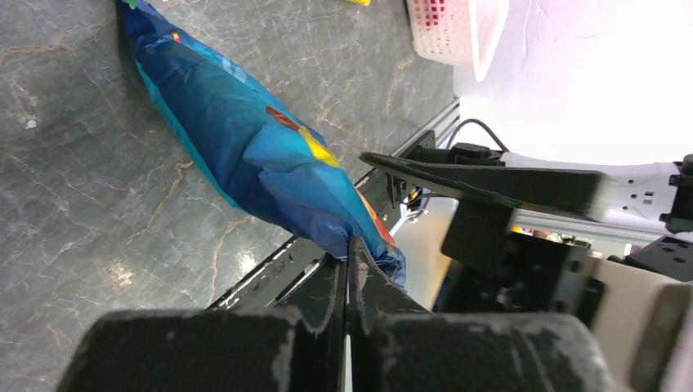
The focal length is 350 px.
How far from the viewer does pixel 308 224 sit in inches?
5.30

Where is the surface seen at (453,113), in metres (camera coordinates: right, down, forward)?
(0.225, -0.187, 0.785)

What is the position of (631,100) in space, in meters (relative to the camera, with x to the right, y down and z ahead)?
(0.527, -0.183, 0.660)

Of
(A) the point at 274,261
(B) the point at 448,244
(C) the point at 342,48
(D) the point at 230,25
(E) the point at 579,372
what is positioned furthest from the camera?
(C) the point at 342,48

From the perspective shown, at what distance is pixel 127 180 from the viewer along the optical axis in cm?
21.0

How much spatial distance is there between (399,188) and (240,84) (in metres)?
0.41

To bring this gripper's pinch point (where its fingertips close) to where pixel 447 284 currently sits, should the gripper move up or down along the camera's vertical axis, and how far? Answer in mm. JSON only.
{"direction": "down", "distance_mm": 38}

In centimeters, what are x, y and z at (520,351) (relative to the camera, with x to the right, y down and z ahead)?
(1.5, 1.4, 3.2)

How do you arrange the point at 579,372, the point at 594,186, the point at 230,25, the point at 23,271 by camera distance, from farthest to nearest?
the point at 230,25
the point at 23,271
the point at 594,186
the point at 579,372

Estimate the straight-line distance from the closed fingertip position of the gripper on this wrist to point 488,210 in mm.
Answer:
105

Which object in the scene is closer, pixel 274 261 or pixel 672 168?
pixel 274 261

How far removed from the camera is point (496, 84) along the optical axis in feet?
2.50

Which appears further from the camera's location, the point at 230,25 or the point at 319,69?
the point at 319,69

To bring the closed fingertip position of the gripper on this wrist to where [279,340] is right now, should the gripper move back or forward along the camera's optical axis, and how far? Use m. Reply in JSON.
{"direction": "back", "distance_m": 0.117}

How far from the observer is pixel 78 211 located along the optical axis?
0.624ft

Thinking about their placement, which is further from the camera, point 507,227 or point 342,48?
point 342,48

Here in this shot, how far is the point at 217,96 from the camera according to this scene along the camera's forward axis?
0.16 meters

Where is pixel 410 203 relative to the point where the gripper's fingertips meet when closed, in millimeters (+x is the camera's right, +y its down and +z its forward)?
(102, -7, 459)

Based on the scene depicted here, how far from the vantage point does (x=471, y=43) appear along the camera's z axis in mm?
469

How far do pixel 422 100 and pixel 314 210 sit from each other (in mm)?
527

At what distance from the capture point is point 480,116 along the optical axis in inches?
31.93

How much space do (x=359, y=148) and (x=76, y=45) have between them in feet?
1.01

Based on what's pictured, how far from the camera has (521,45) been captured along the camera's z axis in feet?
2.33

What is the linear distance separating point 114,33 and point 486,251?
0.797 feet

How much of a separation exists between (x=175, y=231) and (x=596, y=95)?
0.78m

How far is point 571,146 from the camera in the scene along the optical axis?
745mm

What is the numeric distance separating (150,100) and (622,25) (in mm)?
766
